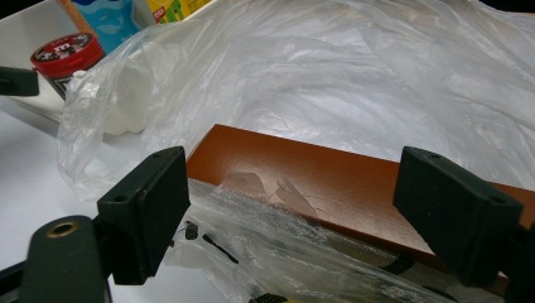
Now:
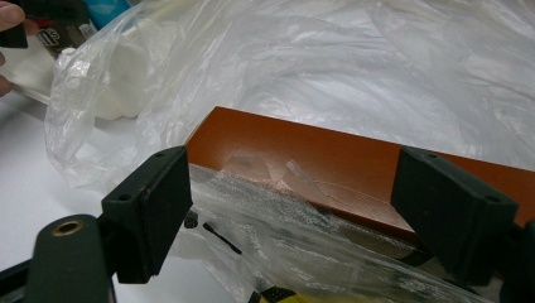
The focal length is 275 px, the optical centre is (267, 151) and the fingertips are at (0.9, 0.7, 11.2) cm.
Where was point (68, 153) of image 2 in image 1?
[78, 168]
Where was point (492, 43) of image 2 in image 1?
[471, 64]
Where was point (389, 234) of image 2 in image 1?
[373, 244]
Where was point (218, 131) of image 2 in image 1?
[217, 148]
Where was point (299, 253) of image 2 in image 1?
[290, 262]
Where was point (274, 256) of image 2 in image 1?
[267, 265]
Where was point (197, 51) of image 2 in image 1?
[198, 71]
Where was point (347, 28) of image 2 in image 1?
[340, 46]
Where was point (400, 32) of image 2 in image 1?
[390, 50]
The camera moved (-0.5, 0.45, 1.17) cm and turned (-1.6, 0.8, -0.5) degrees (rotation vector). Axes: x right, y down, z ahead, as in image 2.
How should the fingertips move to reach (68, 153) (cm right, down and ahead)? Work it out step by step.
Same point in image 1: (78, 168)
Lens distortion: small
Without the rotation = (78, 168) rotated by (1.6, -0.8, 0.5) degrees = (72, 159)
Disparity in y = 159 - 153 = 6 px, too small to triangulate
Depth by eye: about 19.3 cm
Right of the camera = (x - centre x) * depth / focal length = (68 - 267) * 19.3 / 275 = -14.0 cm
Down from the camera = (y - centre y) * depth / focal length = (153 - 151) * 19.3 / 275 = 0.1 cm
Offset = (right, down, depth) - fingertips = (-14.0, 0.1, 19.3) - (0.9, 0.7, 11.2) = (-14.9, -0.6, 8.1) cm
Is that point where the fingertips would close? no
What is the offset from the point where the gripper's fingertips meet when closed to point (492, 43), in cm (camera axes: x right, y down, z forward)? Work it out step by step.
Same point in image 1: (471, 64)
Lens distortion: small
Without the rotation = (471, 64) rotated by (1.6, -0.8, 0.5) degrees = (468, 58)
Disparity in x = 468 - 492 = -24 px
Pixels from centre = 468 - 267 = 201 px
Depth = (focal length * move right - pixels from centre * move ahead) / disparity = (275 * (-0.5) - 201 * 1.17) / (-24) = (-137.5 - 235.17) / (-24) = -372.67 / (-24) = 15.5 cm
Right of the camera = (x - centre x) * depth / focal length = (492 - 267) * 15.5 / 275 = 12.7 cm
Down from the camera = (y - centre y) * depth / focal length = (43 - 151) * 15.5 / 275 = -6.1 cm
Offset = (right, down, depth) - fingertips = (12.7, -6.1, 15.5) - (0.9, 0.7, 11.2) = (11.8, -6.8, 4.3) cm
Is that point where the fingertips would close? no
